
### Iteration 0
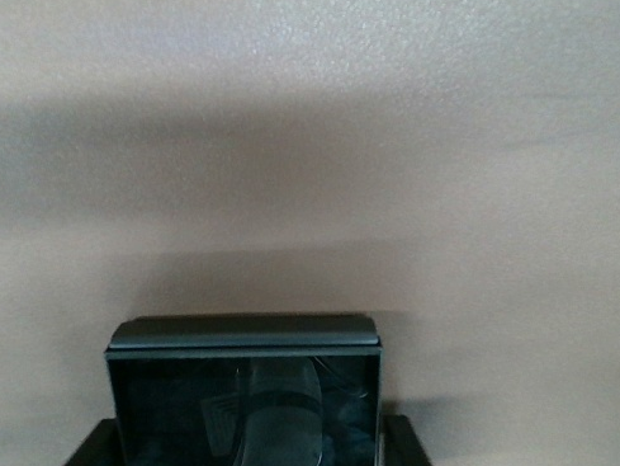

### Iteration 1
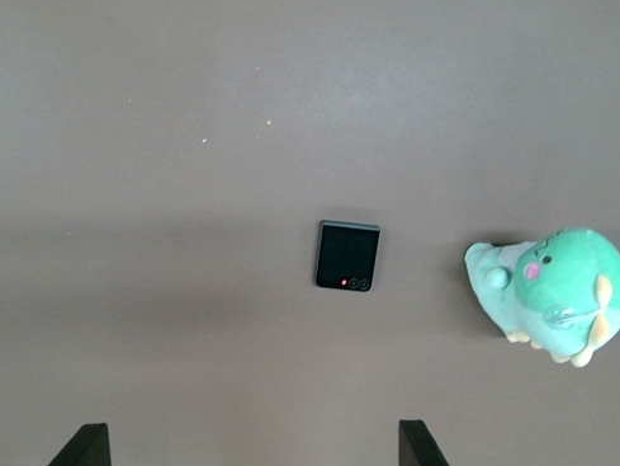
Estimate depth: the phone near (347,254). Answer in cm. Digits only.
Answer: 61.0
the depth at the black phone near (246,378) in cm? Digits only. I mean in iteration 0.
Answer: 12.7
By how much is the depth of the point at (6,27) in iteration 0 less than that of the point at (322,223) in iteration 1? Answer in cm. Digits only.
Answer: 49.0
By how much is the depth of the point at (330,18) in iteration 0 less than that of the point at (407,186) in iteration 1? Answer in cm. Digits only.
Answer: 49.1
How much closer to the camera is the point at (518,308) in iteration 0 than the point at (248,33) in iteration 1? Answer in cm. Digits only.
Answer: 43.0
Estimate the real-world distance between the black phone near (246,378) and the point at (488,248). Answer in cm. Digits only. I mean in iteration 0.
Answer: 7.4
